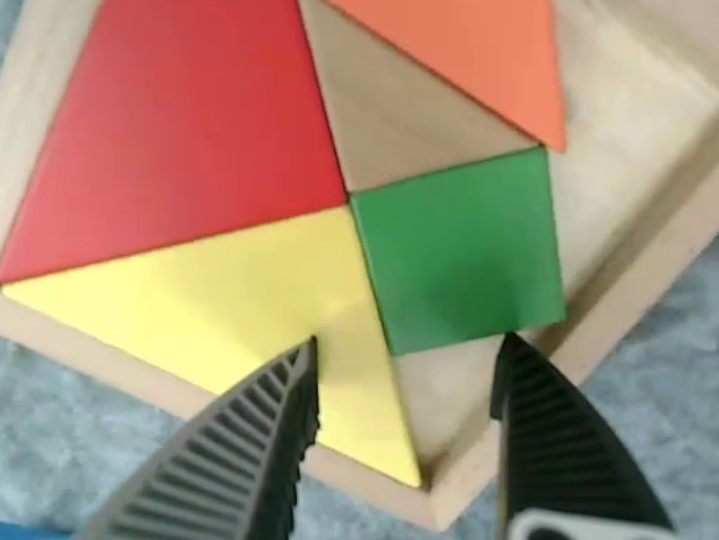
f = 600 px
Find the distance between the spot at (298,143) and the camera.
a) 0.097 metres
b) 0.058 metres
a)

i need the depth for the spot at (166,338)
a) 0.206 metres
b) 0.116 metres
b)

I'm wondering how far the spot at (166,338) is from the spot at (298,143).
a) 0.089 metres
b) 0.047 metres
b)

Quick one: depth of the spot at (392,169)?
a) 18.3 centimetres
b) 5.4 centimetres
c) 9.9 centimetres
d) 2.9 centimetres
c)

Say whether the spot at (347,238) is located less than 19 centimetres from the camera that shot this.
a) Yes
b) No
a)

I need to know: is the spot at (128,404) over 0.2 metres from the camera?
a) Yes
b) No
b)

